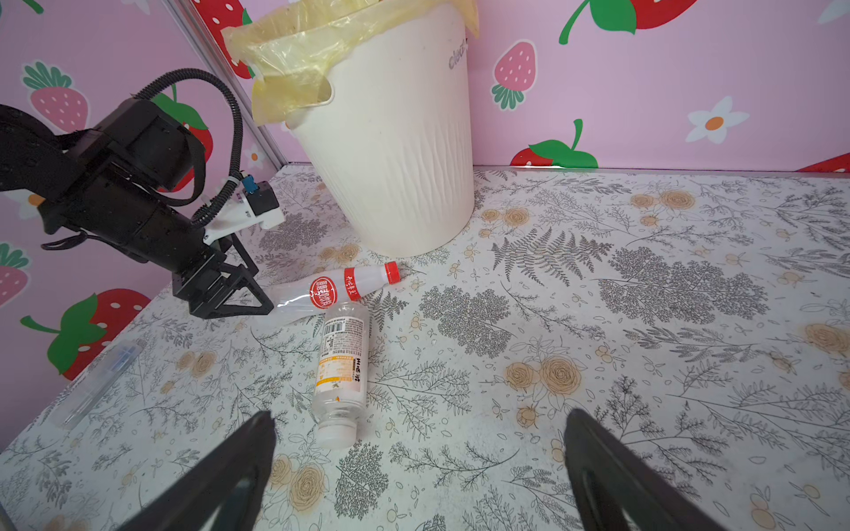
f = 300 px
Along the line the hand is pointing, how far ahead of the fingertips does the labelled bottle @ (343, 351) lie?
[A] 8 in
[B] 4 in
A
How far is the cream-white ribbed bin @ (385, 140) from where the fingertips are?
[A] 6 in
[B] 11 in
B
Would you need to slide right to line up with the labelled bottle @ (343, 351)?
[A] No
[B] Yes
A
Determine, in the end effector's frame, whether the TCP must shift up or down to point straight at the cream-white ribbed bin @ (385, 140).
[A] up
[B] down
A
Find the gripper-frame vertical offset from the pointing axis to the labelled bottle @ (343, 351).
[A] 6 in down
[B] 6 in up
A
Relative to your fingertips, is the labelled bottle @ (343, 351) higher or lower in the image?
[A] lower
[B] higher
B
